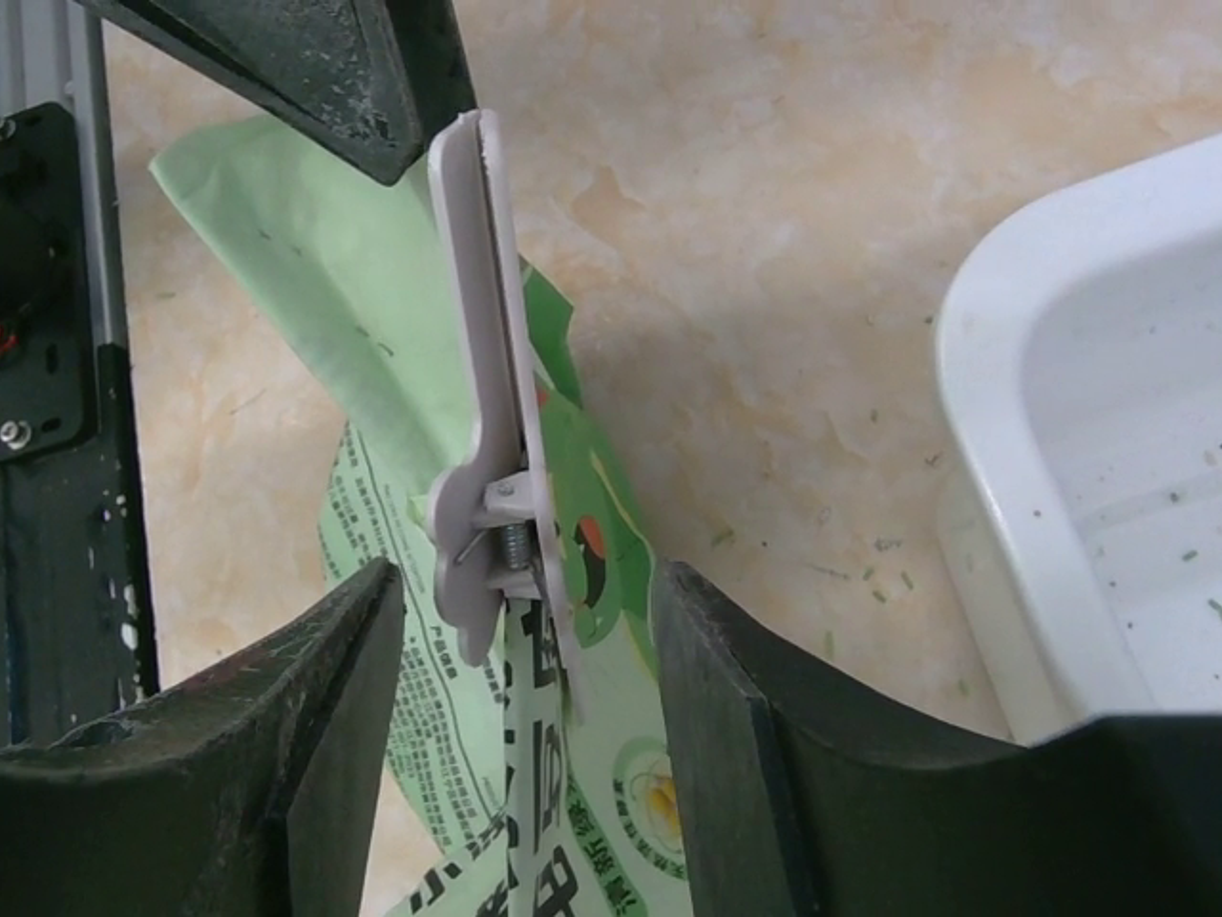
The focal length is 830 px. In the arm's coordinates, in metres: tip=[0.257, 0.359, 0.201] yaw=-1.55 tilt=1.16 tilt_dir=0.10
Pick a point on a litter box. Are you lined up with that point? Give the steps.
Litter box: at (1152, 329)
Going straight down, the gripper lands at: (532, 578)
Error right in the picture ≈ 0.157 m
Error up in the picture ≈ 0.078 m
Picture right, in the arm's axes = (cos(yaw), sin(yaw)) = (cos(-1.55), sin(-1.55)) = (0.021, -1.000)
Picture up, in the arm's axes = (-sin(yaw), cos(yaw)) = (1.000, 0.021)
Move = error right × picture right + error up × picture up = 0.157 × (0.021, -1.000) + 0.078 × (1.000, 0.021) = (0.081, -0.155) m
Goal = tip + move = (0.257, 0.359) + (0.081, -0.155) = (0.338, 0.204) m
Distance to move = √(0.081² + (-0.155)²) = 0.175 m
Lined up (within 0.02 m)? 0.175 ≥ 0.02, so no
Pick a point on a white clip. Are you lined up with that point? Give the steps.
White clip: at (489, 514)
Going straight down, the gripper lands at: (532, 578)
Error right in the picture ≈ -0.005 m
Error up in the picture ≈ 0.009 m
Picture right, in the arm's axes = (cos(yaw), sin(yaw)) = (cos(-1.55), sin(-1.55)) = (0.021, -1.000)
Picture up, in the arm's axes = (-sin(yaw), cos(yaw)) = (1.000, 0.021)
Move = error right × picture right + error up × picture up = -0.005 × (0.021, -1.000) + 0.009 × (1.000, 0.021) = (0.009, 0.005) m
Goal = tip + move = (0.257, 0.359) + (0.009, 0.005) = (0.266, 0.364) m
Distance to move = √(0.009² + 0.005²) = 0.010 m
Lined up (within 0.02 m)? 0.010 < 0.02, so yes
